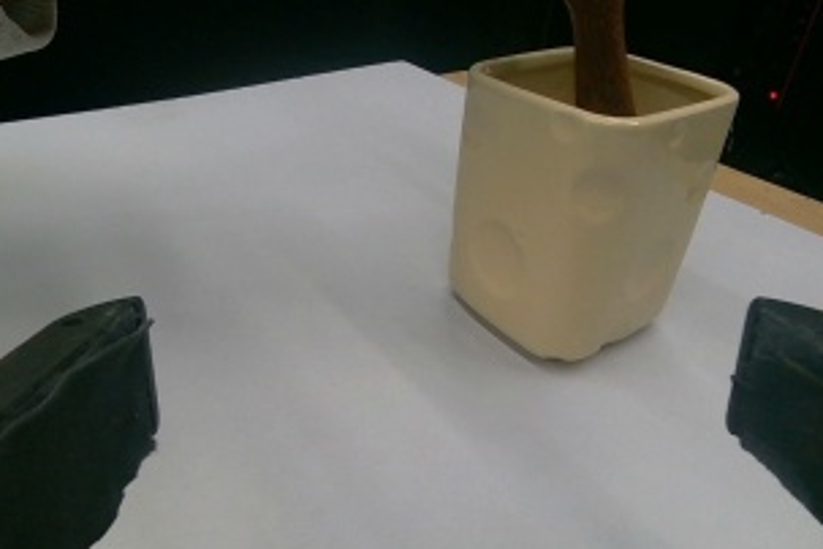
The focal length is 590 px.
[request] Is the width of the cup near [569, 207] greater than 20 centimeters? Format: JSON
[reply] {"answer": false}
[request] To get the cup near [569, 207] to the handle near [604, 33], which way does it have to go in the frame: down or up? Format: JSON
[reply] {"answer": "up"}
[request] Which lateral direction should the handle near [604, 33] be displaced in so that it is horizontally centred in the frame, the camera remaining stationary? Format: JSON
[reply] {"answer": "left"}
